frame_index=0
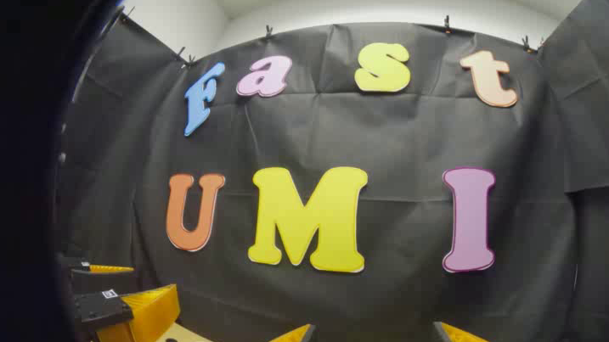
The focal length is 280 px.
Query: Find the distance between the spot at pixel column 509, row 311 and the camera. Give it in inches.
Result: about 20.2 inches
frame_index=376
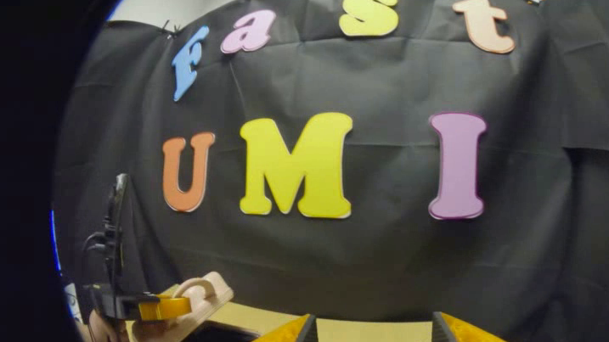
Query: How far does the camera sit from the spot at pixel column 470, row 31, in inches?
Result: about 27.7 inches
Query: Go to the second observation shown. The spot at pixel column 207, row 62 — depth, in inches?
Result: about 40.5 inches
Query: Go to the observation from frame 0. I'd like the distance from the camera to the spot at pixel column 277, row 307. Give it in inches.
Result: about 27.9 inches
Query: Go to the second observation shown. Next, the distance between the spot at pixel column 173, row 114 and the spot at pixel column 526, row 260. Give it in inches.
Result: about 59.8 inches
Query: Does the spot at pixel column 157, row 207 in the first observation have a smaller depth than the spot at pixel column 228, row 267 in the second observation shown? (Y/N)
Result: N
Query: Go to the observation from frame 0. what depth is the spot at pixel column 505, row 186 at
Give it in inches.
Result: about 25.6 inches
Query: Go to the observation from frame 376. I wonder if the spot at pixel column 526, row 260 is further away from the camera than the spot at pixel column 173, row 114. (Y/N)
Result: N
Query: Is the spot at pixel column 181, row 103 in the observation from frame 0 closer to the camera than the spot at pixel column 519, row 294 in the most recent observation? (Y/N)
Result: N
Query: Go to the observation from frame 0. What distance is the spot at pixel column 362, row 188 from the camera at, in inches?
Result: about 30.2 inches
